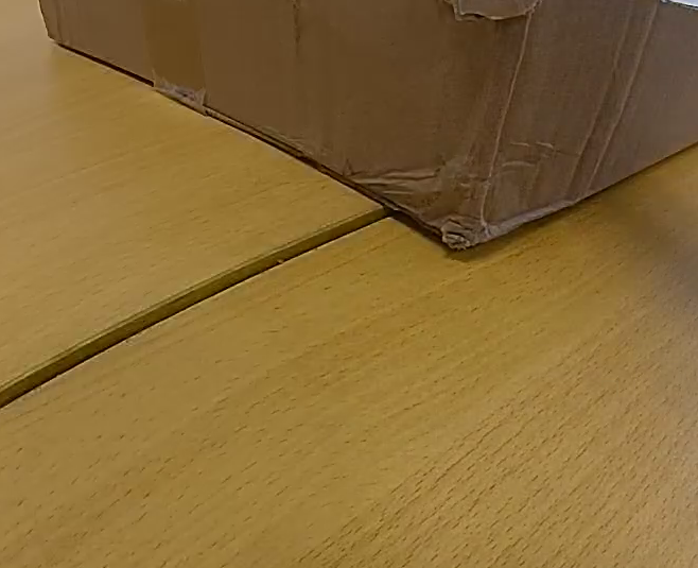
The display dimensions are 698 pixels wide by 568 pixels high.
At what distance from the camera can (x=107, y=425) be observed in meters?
0.150

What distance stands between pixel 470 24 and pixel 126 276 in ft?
0.406

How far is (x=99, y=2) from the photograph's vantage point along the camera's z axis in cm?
29.8

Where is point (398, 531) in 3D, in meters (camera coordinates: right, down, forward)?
(0.011, 0.053, 0.134)

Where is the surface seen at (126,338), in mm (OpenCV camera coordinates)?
(-61, 13, 174)

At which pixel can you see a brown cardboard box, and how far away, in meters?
[403, 86], 0.192 meters

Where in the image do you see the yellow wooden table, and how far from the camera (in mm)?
(297, 426), 155 mm

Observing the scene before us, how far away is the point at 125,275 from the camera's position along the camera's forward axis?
0.192 meters

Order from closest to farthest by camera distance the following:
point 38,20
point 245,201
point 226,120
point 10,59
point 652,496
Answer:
1. point 652,496
2. point 245,201
3. point 226,120
4. point 10,59
5. point 38,20

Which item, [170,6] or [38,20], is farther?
[38,20]

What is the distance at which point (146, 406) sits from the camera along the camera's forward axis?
6.15 inches

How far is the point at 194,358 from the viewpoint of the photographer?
0.171 m

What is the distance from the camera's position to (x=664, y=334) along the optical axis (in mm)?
198

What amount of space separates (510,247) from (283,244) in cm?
7.8

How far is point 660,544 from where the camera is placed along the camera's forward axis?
0.137 metres

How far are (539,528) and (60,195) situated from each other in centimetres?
19.7

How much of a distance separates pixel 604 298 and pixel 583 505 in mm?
87

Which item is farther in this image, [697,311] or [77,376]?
[697,311]

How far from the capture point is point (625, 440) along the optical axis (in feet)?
0.529
